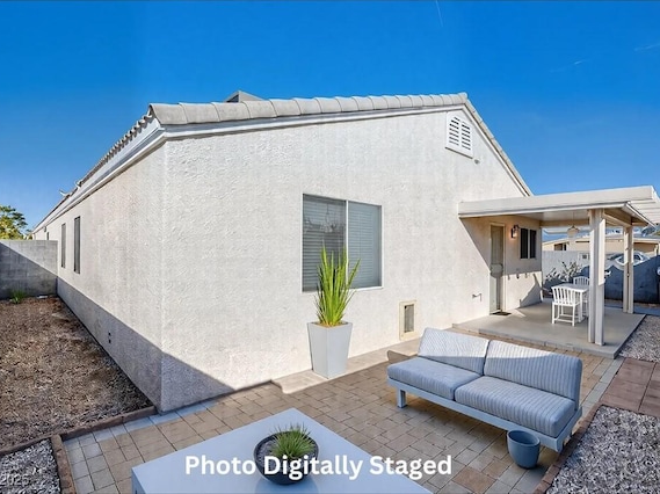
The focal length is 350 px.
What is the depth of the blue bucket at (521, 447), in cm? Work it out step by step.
Edge pixels: (524, 430), (524, 468)
Physical size ≈ 31.9 cm
Size in pixels = 468 − 430 = 38 px
Distance = focal length × physical size ÷ size in pixels = 350 × 31.9 ÷ 38 = 293.8 cm
